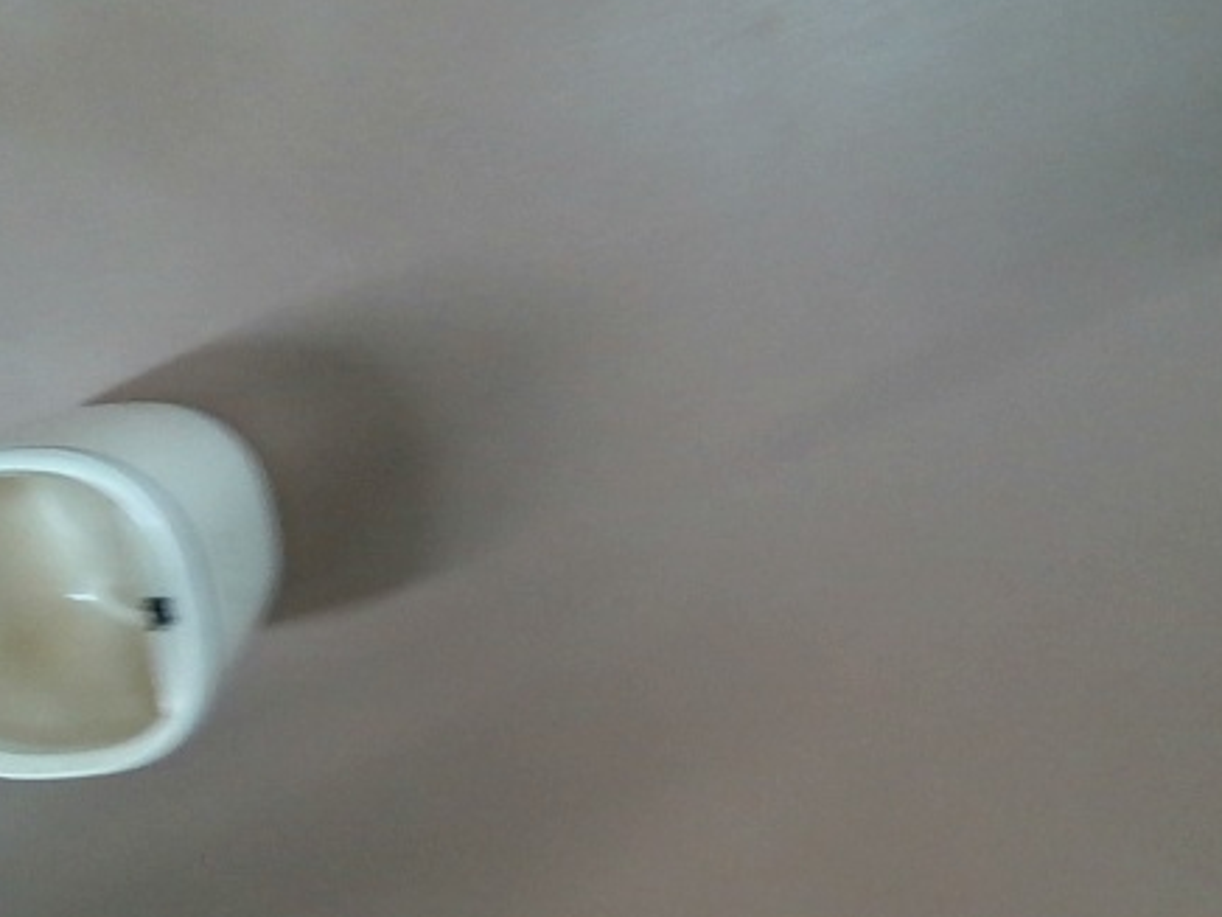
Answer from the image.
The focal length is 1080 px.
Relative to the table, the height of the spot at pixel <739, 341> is 0 mm.
